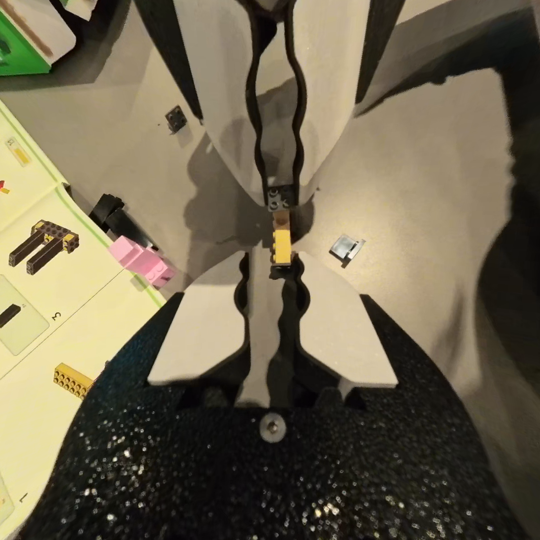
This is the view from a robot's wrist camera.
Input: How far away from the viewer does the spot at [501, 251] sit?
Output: 150 millimetres
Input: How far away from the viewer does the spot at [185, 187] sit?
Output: 191 millimetres
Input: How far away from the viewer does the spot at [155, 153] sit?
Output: 204 millimetres
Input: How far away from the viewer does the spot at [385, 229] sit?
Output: 163 millimetres
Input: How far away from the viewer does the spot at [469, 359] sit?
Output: 136 millimetres
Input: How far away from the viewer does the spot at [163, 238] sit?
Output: 180 millimetres
